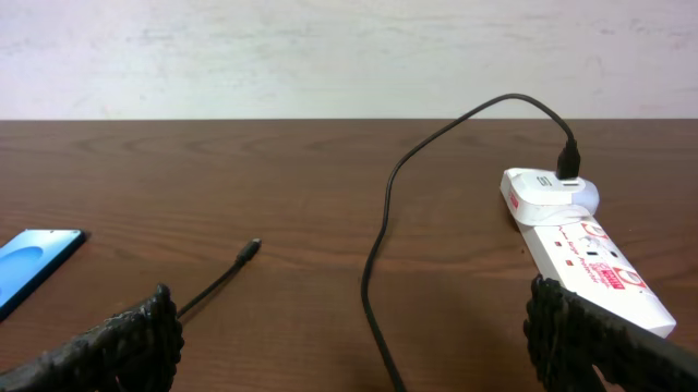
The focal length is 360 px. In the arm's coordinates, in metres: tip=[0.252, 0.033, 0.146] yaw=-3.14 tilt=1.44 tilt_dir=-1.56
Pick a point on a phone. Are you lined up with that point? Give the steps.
Phone: at (37, 250)
Spot straight below the gripper: below the image
Error right in the image ~ -0.318 m
Error up in the image ~ 0.200 m
Image right, in the arm's axes = (cos(yaw), sin(yaw)) = (cos(-3.14), sin(-3.14)) = (-1.000, -0.002)
Image up, in the arm's axes = (-sin(yaw), cos(yaw)) = (0.002, -1.000)
Move = error right * image right + error up * image up = -0.318 * (-1.000, -0.002) + 0.200 * (0.002, -1.000) = (0.318, -0.199) m
Goal = tip + move = (0.252, 0.033) + (0.318, -0.199) = (0.570, -0.166) m
Distance to move = sqrt(0.318**2 + (-0.199)**2) = 0.375 m
Lined up (within 0.02 m)? 0.375 >= 0.02, so no
